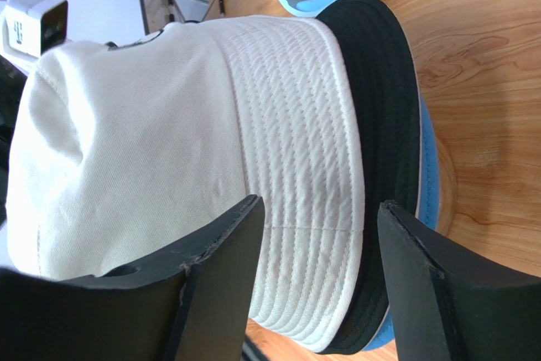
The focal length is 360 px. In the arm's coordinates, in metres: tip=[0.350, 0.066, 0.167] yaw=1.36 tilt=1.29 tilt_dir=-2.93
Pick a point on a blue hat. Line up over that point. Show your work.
Blue hat: at (422, 172)
Spot straight below the gripper: (364, 205)
Error right in the image ≈ 0.011 m
Error up in the image ≈ 0.016 m
Image right, in the arm's axes = (cos(yaw), sin(yaw)) = (cos(1.36), sin(1.36)) = (0.209, 0.978)
Image up, in the arm's axes = (-sin(yaw), cos(yaw)) = (-0.978, 0.209)
Move = error right · image right + error up · image up = 0.011 · (0.209, 0.978) + 0.016 · (-0.978, 0.209) = (-0.013, 0.014) m
New position = tip + move = (0.350, 0.066) + (-0.013, 0.014) = (0.337, 0.080) m
Length of the move = √((-0.013)² + 0.014²) = 0.019 m
Lined up before moving (within 0.02 m)? 0.019 < 0.02, so yes
